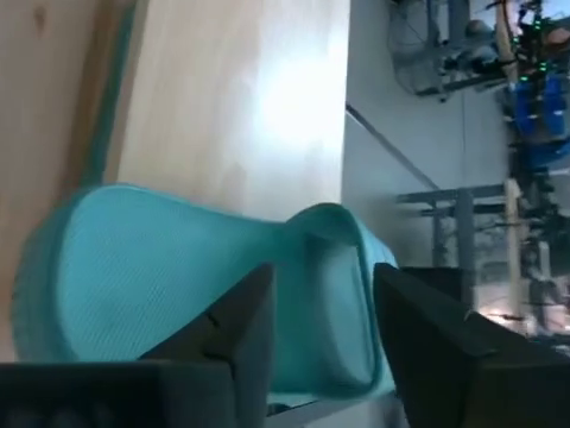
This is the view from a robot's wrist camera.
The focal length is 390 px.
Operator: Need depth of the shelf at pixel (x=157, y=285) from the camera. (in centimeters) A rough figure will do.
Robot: 15 centimeters
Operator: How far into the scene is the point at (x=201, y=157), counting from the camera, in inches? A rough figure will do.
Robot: 8 inches
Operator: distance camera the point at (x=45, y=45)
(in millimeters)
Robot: 287 millimeters
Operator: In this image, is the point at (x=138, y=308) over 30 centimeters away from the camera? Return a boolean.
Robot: false
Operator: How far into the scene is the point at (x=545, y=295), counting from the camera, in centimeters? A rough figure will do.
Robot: 261 centimeters
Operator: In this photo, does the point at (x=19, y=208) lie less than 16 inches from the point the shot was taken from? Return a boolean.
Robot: true
